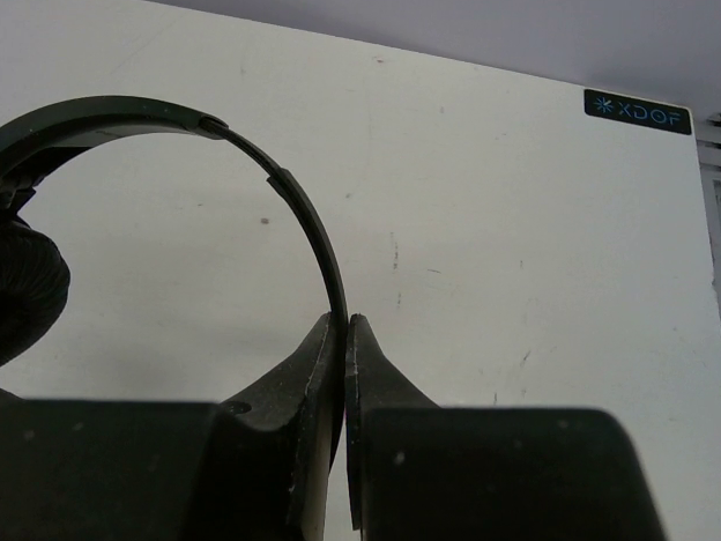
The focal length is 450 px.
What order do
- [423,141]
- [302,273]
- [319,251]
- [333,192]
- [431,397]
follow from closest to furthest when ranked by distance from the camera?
[319,251], [431,397], [302,273], [333,192], [423,141]

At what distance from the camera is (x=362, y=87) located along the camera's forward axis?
434 millimetres

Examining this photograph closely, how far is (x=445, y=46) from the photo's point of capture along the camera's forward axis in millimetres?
453

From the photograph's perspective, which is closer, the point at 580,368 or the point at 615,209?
the point at 580,368

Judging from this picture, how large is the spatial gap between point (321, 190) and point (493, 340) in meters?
0.188

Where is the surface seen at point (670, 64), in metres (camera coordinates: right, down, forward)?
(0.295, -0.196, 0.425)

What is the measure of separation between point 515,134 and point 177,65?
327 millimetres

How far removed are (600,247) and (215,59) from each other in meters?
0.395

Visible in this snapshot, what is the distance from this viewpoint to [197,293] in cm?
34.8

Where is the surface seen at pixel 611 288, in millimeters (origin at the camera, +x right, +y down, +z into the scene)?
(210, 15, 375)

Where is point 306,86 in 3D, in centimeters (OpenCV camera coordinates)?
(-5.1, -17.5, 43.0)

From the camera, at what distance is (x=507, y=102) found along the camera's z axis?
441mm

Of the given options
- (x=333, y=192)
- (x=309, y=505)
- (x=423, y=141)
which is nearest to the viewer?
(x=309, y=505)

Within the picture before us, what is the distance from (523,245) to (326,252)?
0.297 meters

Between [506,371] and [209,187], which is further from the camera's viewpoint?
[209,187]

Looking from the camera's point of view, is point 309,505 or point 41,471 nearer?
point 41,471

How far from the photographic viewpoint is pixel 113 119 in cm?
12.0

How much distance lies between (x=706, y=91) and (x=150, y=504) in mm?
582

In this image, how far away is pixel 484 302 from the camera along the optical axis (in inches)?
14.26

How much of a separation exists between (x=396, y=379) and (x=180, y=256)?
0.308m

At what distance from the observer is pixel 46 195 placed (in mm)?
369

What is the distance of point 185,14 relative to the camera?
1.488 ft

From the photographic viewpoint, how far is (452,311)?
0.357 m
